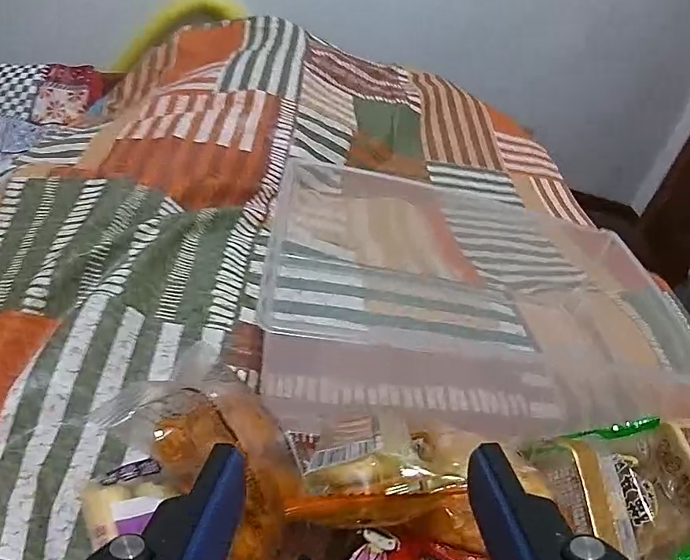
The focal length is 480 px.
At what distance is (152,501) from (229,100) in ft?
1.575

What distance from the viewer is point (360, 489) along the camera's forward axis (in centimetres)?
12.9

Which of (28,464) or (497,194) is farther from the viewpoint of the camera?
(497,194)

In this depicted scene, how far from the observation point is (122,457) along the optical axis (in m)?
0.191

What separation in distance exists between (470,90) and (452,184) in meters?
1.247

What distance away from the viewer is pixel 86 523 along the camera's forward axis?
148mm

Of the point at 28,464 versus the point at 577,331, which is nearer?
the point at 28,464

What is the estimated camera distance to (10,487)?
159 millimetres

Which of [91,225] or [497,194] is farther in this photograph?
[497,194]

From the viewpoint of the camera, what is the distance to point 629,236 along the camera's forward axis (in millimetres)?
2049

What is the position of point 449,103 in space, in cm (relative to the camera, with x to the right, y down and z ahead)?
(16.6, -29.0, 73.8)

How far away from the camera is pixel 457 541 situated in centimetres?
14.8

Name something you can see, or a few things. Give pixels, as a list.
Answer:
- empty clear box [477, 287]

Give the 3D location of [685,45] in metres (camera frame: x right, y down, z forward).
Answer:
(1.480, -1.098, 1.564)

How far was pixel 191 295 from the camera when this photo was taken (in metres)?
0.277

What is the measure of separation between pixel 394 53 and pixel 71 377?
5.160 feet

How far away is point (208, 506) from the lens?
0.260 ft

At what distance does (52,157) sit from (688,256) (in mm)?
2325
